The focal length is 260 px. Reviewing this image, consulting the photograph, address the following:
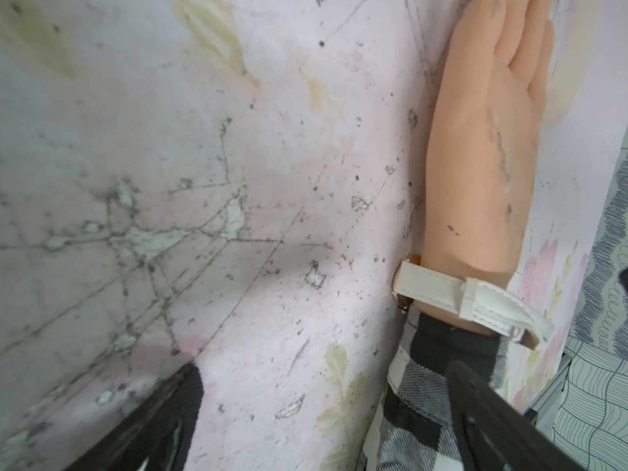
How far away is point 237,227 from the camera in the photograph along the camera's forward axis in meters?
0.09

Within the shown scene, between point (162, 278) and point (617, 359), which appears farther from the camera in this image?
point (617, 359)

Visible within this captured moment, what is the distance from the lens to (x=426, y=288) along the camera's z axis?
0.13 meters

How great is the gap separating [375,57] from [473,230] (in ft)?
0.28

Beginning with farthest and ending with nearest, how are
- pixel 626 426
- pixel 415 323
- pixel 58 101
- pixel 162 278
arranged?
pixel 626 426, pixel 415 323, pixel 162 278, pixel 58 101

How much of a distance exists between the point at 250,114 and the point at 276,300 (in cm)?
6.6

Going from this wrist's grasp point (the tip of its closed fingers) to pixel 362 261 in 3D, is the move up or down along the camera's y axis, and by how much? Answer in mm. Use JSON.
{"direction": "up", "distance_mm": 37}

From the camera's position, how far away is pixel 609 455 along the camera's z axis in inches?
19.15

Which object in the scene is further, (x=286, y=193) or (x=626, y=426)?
(x=626, y=426)

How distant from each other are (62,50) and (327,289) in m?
0.11

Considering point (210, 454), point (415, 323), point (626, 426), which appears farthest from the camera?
point (626, 426)

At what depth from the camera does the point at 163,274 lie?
0.09 meters

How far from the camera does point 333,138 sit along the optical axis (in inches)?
4.20

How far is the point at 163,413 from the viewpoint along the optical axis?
3.05 inches

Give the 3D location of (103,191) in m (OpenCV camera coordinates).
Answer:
(-0.056, -0.011, 0.072)

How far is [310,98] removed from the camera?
0.10m

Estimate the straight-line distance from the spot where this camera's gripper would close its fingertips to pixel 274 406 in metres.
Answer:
0.04

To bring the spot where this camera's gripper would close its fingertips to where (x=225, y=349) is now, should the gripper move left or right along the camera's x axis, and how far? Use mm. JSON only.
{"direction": "left", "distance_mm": 37}

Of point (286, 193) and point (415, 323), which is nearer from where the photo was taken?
point (286, 193)

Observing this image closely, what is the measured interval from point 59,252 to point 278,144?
67 mm

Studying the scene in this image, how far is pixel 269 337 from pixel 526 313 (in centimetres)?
12.1

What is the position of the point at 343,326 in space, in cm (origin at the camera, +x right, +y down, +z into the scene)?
(1.5, 4.3, 13.5)

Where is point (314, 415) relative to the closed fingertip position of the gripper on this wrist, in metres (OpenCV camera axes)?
(-0.003, 0.038, 0.042)

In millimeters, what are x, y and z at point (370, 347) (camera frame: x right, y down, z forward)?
(33, 60, 151)

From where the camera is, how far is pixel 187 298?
9.0 centimetres

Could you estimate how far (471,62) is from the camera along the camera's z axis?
0.353 feet

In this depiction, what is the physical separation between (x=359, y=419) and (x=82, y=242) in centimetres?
16.2
